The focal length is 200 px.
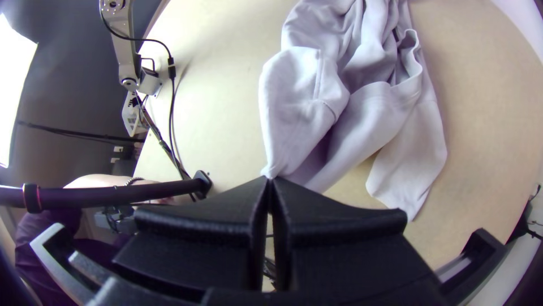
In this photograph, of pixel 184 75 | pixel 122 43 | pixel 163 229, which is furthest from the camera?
pixel 184 75

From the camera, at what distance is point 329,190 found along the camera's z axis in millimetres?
269

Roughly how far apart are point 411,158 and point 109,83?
192.6 cm

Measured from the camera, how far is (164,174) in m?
0.43

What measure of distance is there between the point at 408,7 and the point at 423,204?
322mm

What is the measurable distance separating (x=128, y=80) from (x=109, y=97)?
136.9cm

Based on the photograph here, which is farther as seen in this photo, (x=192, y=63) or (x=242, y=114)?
(x=192, y=63)

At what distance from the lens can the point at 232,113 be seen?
359mm

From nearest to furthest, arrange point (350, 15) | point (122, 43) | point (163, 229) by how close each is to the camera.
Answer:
1. point (163, 229)
2. point (350, 15)
3. point (122, 43)

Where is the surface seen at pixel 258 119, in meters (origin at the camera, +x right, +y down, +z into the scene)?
(-0.021, -0.016, 0.333)

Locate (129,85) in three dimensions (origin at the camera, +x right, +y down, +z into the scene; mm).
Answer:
(-382, -118, 418)

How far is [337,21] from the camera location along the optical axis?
250 mm

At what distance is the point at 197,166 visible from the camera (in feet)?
1.26

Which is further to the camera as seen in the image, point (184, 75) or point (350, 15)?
point (184, 75)

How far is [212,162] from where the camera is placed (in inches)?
14.46

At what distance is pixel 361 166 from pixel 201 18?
1.684 ft

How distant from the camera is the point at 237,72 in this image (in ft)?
1.20

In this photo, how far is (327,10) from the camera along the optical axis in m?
0.25

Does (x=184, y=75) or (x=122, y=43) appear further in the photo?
(x=184, y=75)

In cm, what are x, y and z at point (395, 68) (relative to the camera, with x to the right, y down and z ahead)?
(16.7, -8.1, 21.2)

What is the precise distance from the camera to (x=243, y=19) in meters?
0.38

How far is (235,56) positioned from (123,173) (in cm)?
206.3

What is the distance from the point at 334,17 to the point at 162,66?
0.49m
